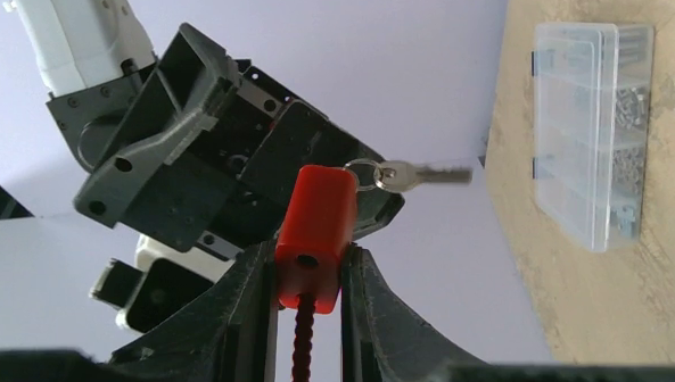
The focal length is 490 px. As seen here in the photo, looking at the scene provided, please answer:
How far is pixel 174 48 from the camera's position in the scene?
21.0cm

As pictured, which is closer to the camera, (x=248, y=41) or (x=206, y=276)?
(x=206, y=276)

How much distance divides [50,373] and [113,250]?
102.3cm

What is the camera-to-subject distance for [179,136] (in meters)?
0.18

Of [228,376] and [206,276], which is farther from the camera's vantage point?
[206,276]

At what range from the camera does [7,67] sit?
0.76m

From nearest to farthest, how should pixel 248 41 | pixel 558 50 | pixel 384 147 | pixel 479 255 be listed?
1. pixel 558 50
2. pixel 248 41
3. pixel 479 255
4. pixel 384 147

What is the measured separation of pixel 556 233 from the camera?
629 mm

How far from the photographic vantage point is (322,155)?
24.9 centimetres

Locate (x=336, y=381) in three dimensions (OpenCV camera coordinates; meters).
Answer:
(-0.002, 0.282, 0.728)

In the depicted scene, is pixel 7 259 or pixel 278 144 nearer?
pixel 278 144

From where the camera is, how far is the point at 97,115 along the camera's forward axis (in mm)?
296

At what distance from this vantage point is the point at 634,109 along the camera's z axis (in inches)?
15.68

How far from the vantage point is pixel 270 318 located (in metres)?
0.12

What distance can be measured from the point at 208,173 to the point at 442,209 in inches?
28.60

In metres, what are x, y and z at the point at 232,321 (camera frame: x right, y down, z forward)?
(-0.019, 0.024, 0.089)

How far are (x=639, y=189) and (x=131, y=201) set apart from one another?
16.16 inches

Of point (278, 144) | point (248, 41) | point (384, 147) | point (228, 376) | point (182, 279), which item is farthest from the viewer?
point (384, 147)

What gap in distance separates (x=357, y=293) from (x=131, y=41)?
0.860ft

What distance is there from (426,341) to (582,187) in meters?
0.43

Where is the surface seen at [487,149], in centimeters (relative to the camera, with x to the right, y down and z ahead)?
(27.3, -7.6, 88.8)

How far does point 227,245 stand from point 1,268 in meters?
0.94

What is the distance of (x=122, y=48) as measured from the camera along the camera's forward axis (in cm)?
29.1
